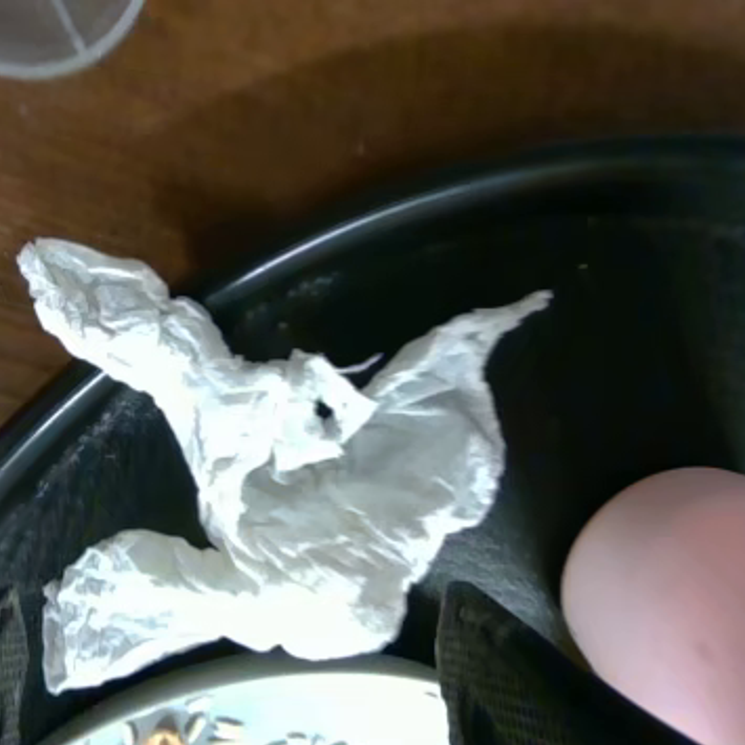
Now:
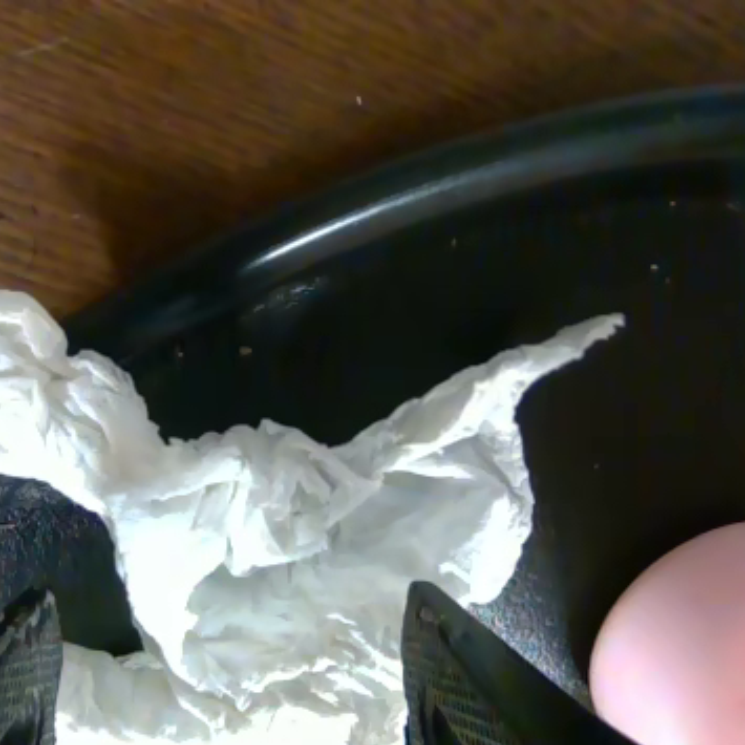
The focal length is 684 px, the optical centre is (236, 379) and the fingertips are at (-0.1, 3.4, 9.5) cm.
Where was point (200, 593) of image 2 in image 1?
[250, 491]
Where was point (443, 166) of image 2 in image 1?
[413, 190]
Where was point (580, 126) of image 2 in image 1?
[504, 164]
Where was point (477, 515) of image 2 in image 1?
[457, 446]
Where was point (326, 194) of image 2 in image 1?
[336, 208]
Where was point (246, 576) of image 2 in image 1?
[285, 483]
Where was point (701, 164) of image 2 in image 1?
[606, 190]
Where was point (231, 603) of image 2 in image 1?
[273, 503]
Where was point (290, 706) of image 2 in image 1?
[318, 567]
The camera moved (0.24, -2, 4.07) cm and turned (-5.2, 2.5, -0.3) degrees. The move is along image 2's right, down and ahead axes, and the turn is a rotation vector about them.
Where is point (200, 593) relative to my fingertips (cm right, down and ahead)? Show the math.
In image 1: (250, 491)
Lens distortion: small
Corrected for the turn = (250, 491) rotated by (5.2, -2.5, 0.3) degrees = (220, 428)
Parallax in y = 428 − 593 = -165 px
Pixels from centre = 428 − 379 = 49 px
Depth = (focal length × move down − pixels from centre × move ahead) ÷ parallax = (684 × (-2) − 49 × 4.07) ÷ (-165) = (-1368 − 199.43) ÷ (-165) = -1567.43 ÷ (-165) = 9.5 cm
Right of the camera = (x − centre x) × depth ÷ focal length = (200 − 236) × 9.5 ÷ 684 = -0.5 cm
Down from the camera = (y − centre y) × depth ÷ focal length = (593 − 379) × 9.5 ÷ 684 = 3.0 cm
Offset = (right, down, depth) − fingertips = (-0.5, 3.0, 9.5) − (-0.1, 3.4, 9.5) = (-0.4, -0.4, 0.0) cm
Between the fingers? yes
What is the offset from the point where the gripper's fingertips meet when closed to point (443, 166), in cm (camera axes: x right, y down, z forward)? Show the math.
In image 1: (413, 190)
Lens distortion: small
Corrected for the turn = (413, 190) rotated by (5.2, -2.5, 0.3) degrees = (387, 125)
Parallax in x = 387 − 443 = -56 px
Pixels from centre = 387 − 236 = 151 px
Depth = (focal length × move right − pixels from centre × move ahead) ÷ parallax = (684 × 0.24 − 151 × 4.07) ÷ (-56) = (164.16 − 614.57) ÷ (-56) = -450.41 ÷ (-56) = 8.0 cm
Right of the camera = (x − centre x) × depth ÷ focal length = (443 − 236) × 8.0 ÷ 684 = 2.4 cm
Down from the camera = (y − centre y) × depth ÷ focal length = (166 − 379) × 8.0 ÷ 684 = -2.5 cm
Offset = (right, down, depth) − fingertips = (2.4, -2.5, 8.0) − (-0.1, 3.4, 9.5) = (2.5, -5.9, -1.5) cm
Between the fingers? no
